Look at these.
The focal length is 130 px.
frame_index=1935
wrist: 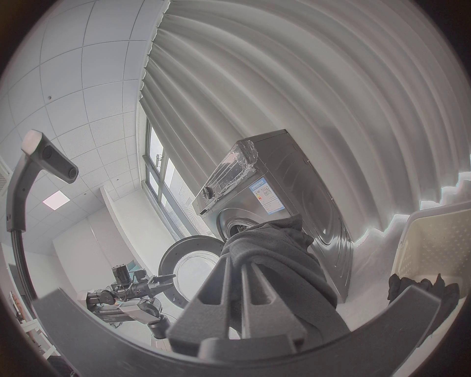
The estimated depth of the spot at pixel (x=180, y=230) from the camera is 363.2 centimeters.
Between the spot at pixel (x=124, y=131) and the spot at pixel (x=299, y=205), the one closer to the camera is the spot at pixel (x=299, y=205).
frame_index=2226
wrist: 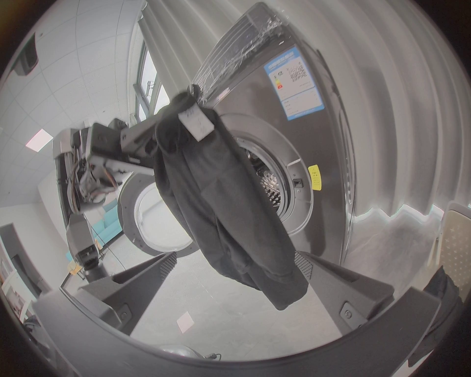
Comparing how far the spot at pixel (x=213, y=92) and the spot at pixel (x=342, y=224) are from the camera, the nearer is the spot at pixel (x=342, y=224).
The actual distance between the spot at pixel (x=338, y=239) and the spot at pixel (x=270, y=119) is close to 32.4 centimeters.
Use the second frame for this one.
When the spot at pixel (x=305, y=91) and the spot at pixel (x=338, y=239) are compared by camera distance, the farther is the spot at pixel (x=338, y=239).
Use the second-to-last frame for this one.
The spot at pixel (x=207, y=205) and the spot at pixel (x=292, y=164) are 43.7 centimeters apart.
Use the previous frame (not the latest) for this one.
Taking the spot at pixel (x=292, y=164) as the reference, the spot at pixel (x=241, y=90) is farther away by 19.3 centimeters.
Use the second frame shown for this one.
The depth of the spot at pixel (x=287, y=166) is 26.8 centimeters.
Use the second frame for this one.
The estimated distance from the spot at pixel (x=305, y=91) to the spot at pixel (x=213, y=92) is 21.9 centimeters.
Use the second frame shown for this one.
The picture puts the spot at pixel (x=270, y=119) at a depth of 22.6 centimeters.
